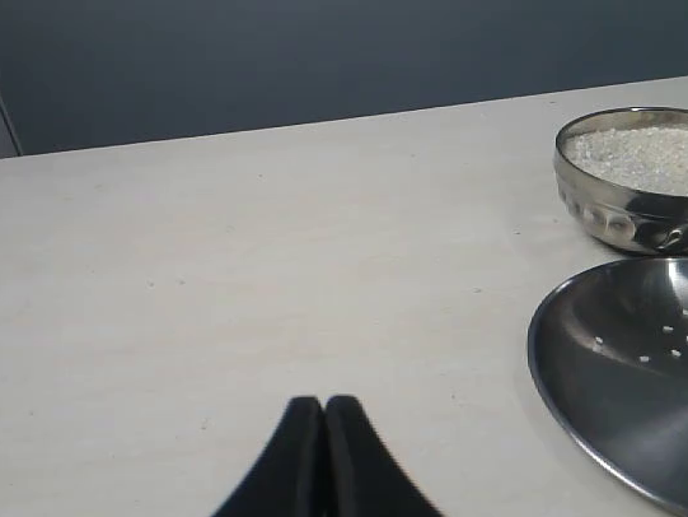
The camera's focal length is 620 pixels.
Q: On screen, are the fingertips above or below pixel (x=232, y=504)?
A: above
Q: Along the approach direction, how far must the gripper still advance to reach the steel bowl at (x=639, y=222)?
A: roughly 0.275 m
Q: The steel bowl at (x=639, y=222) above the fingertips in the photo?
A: yes
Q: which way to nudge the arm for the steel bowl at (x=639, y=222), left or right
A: right
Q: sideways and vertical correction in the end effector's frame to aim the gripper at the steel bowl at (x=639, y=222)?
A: right 0.197 m; down 0.033 m
